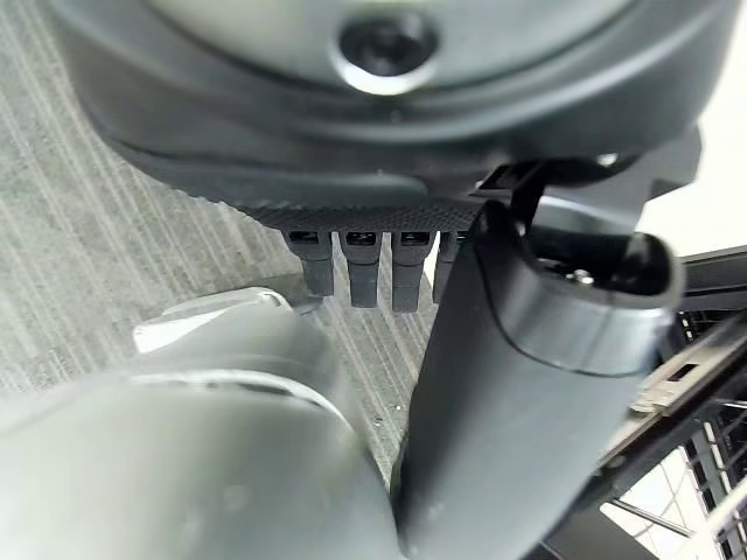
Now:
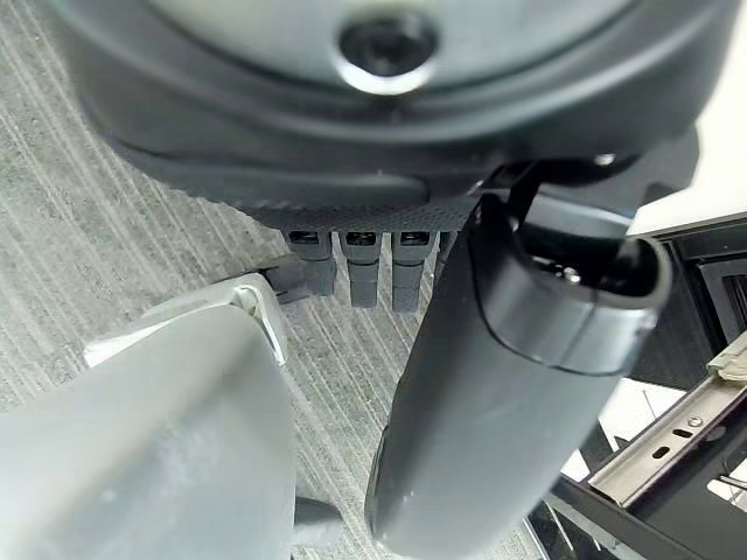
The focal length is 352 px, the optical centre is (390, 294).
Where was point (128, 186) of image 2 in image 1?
[129, 203]
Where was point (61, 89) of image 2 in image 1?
[73, 112]
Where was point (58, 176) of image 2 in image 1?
[62, 191]
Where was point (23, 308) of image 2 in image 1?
[14, 313]
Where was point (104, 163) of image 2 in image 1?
[108, 182]
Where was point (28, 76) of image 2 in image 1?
[43, 97]
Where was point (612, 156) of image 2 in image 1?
on the gripper
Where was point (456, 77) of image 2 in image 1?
on the gripper
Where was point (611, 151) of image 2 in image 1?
on the gripper
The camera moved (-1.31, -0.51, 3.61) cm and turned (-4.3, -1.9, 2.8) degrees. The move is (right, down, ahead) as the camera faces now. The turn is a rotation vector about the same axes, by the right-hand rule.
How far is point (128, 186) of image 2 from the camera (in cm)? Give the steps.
Same point in image 1: (129, 203)
Lens distortion: small
With the camera's turn undone = (129, 203) rotated by (4.3, 1.9, -2.8) degrees = (137, 189)
Disparity in x = 137 − 128 = 9 px, too small to triangulate
Depth ≈ 52.8 cm
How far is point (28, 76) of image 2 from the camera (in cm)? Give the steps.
Same point in image 1: (43, 97)
Lens distortion: too large to triangulate
Depth ≈ 48.8 cm
